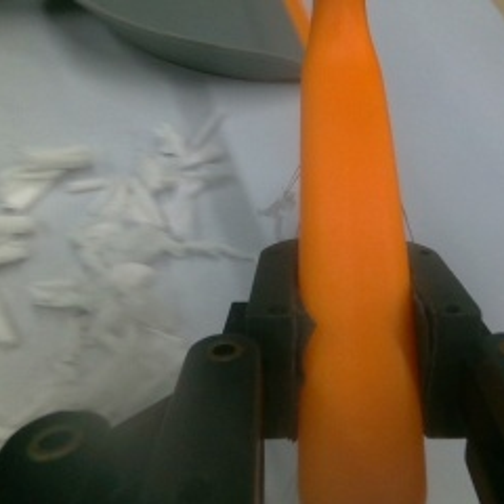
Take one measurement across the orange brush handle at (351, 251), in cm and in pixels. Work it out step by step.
True size ≈ 2.0 cm
Edges: (301, 251), (406, 251)
Size in the image = 406 - 301 = 105 px
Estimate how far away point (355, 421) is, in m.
0.075
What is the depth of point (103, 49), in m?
0.255
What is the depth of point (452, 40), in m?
0.313
